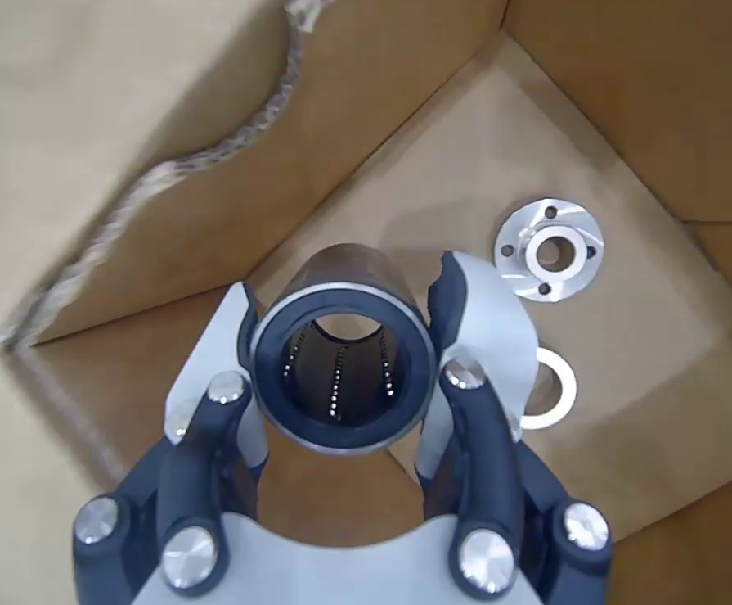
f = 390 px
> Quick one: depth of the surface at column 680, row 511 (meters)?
Looks like 0.235 meters.
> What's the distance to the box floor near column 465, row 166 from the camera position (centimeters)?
Roughly 22.2 centimeters from the viewpoint.
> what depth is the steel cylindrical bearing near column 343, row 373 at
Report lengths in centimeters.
Its depth is about 13.2 centimeters.
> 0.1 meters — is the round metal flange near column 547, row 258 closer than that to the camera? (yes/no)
No.
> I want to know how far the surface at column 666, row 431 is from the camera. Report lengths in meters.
0.231 meters.
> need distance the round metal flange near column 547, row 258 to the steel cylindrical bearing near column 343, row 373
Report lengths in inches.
That's roughly 6.0 inches.
